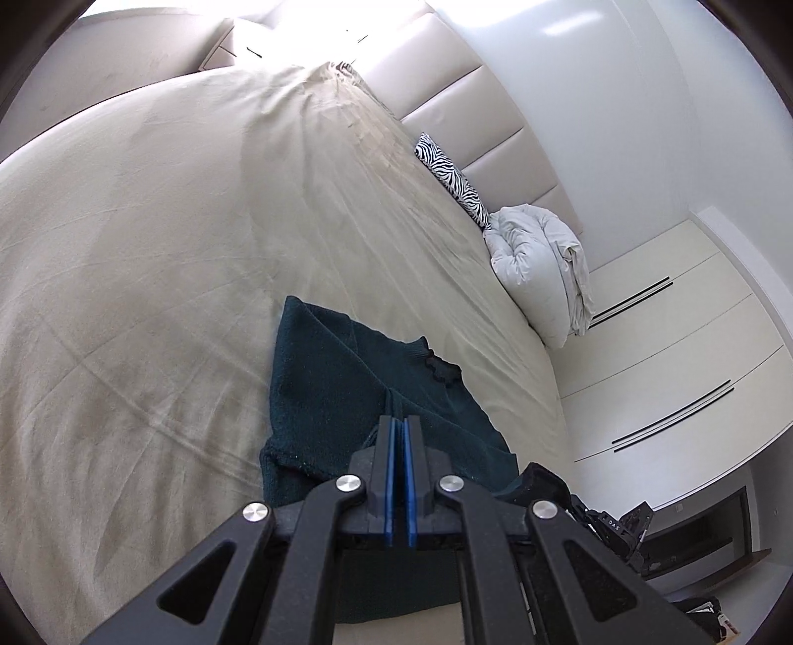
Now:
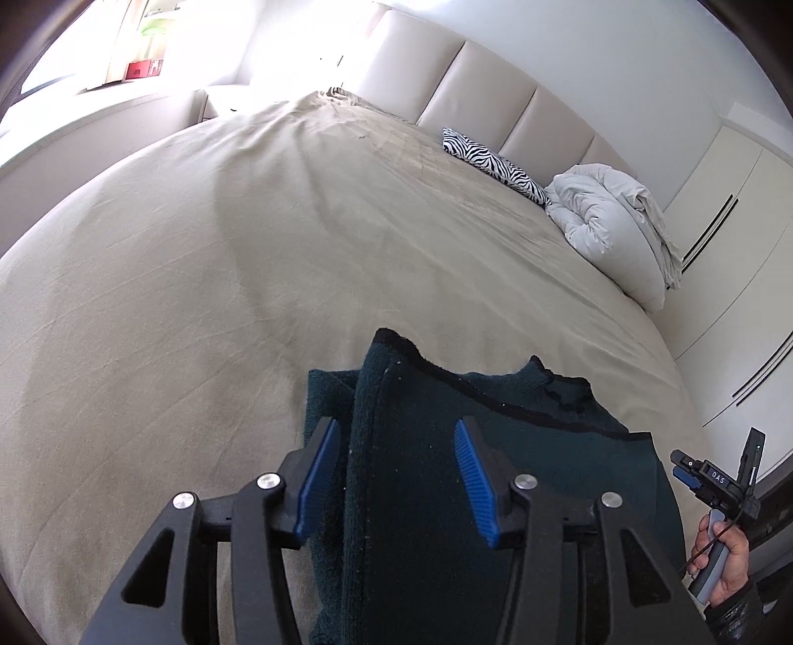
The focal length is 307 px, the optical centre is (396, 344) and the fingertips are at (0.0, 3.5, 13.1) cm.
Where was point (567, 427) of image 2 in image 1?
[435, 393]
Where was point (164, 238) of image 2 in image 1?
[203, 176]
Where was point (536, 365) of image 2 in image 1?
[422, 343]
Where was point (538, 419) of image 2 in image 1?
[415, 379]
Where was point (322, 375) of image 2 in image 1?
[297, 301]
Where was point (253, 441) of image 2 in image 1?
[248, 326]
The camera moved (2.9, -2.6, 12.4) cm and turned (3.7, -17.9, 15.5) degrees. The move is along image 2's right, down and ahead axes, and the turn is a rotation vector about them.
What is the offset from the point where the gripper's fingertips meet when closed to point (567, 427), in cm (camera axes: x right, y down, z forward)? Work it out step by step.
Same point in image 1: (435, 393)
Lens distortion: too large to triangulate
Depth by eye ≈ 25.4 cm
Right of the camera ≈ 16.4 cm
Down from the camera ≈ 7.9 cm
From the fingertips = (right, down, depth) − fingertips = (16.4, 7.9, 25.4) − (0.0, 3.5, 13.1) = (16.4, 4.4, 12.3) cm
Between the fingers? no
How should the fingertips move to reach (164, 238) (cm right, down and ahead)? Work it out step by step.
Same point in image 1: (203, 176)
Lens distortion: too large to triangulate
Depth by eye ≈ 18.5 cm
Right of the camera ≈ -18.8 cm
Down from the camera ≈ -8.6 cm
From the fingertips = (right, down, depth) − fingertips = (-18.8, -8.6, 18.5) − (0.0, 3.5, 13.1) = (-18.8, -12.1, 5.4) cm
Between the fingers? no
